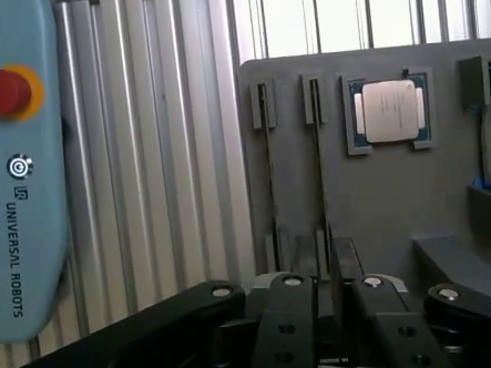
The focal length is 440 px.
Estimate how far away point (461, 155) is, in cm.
32.5
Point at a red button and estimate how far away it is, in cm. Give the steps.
Position in the image: (1, 92)
Opposite edges: (2, 70), (2, 115)
Apparent span = 115 - 70 = 45 px
Real span ~ 2.9 cm
Distance from the camera = focal length * real span / apparent span = 440 * 2.9 / 45 = 28.4 cm
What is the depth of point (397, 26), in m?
0.330
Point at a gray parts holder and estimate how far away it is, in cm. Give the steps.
Position in the image: (382, 195)
Opposite edges: (249, 183), (480, 166)
Apparent span = sqrt((480 - 249)**2 + (183 - 166)**2) = 232 px
Real span ~ 17.4 cm
Distance from the camera = focal length * real span / apparent span = 440 * 17.4 / 232 = 33.0 cm
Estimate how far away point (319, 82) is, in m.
0.302
